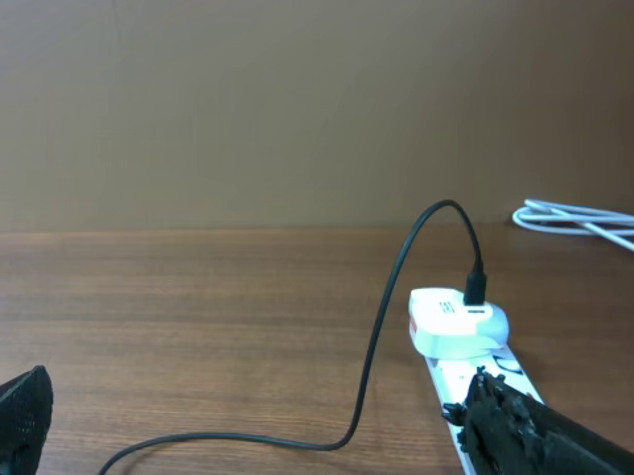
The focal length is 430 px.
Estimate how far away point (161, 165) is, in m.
0.62
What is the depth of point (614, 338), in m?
0.38
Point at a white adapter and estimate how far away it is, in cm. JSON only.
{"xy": [457, 330], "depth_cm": 31.8}
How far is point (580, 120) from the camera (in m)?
0.55
